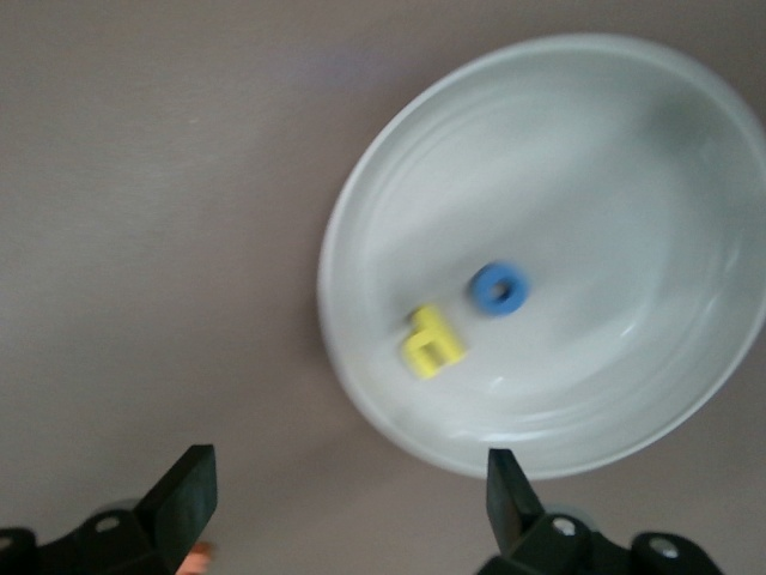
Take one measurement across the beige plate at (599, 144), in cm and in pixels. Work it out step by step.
Actual span ≈ 20.0 cm
Opposite edges: (541, 40), (541, 479)
Span in the image = 479 − 40 = 439 px
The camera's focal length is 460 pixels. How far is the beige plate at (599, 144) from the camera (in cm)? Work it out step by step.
Distance = focal length × actual span / span in the image = 460 × 20.0 / 439 = 21.0 cm
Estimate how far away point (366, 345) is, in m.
0.218
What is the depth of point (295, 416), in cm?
25.1
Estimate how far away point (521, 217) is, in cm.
20.9
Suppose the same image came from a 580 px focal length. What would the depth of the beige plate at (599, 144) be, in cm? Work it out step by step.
Distance = focal length × actual span / span in the image = 580 × 20.0 / 439 = 26.4 cm
